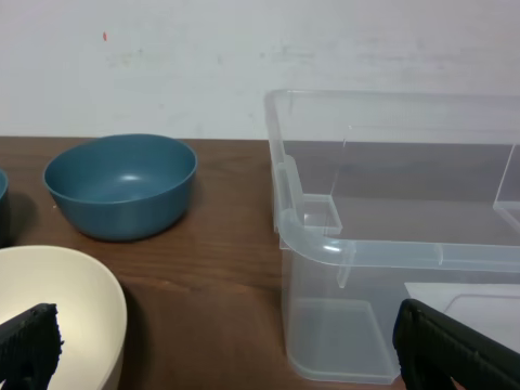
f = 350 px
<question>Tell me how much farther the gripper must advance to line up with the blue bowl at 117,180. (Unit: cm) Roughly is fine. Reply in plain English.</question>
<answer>Estimated 36 cm.</answer>
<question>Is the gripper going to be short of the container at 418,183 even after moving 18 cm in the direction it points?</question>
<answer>yes</answer>
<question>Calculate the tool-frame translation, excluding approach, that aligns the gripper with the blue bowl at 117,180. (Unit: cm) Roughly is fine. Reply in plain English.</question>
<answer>Shift 14 cm to the left and 11 cm down.</answer>
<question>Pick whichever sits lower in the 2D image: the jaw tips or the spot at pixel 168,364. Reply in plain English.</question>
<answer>The spot at pixel 168,364 is lower in the 2D image.</answer>
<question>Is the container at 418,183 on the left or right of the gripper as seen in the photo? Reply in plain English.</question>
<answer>Right, that's it.</answer>
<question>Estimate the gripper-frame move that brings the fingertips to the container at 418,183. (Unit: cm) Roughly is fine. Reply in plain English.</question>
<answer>In the end effector's own frame, reaching the container at 418,183 takes a move of 24 cm to the right, 10 cm down and 32 cm forward.</answer>
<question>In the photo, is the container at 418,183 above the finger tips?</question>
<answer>Yes.</answer>
